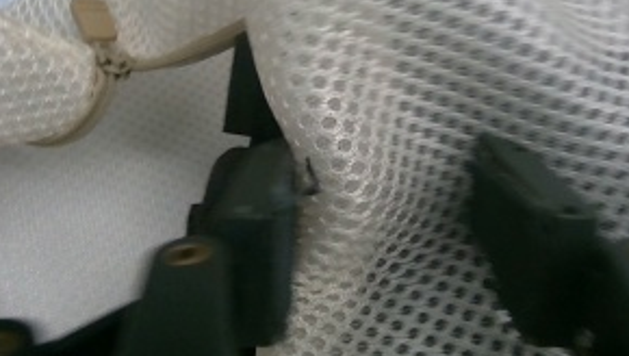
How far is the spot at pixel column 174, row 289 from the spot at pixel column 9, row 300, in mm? 112 mm
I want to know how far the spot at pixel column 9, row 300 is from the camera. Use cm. 14.7 cm
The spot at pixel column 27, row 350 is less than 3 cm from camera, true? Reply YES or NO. NO
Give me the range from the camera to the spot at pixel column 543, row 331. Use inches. 3.0 in
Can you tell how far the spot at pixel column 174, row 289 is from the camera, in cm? 6.3 cm
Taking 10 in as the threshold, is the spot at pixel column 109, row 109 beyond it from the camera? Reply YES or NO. NO
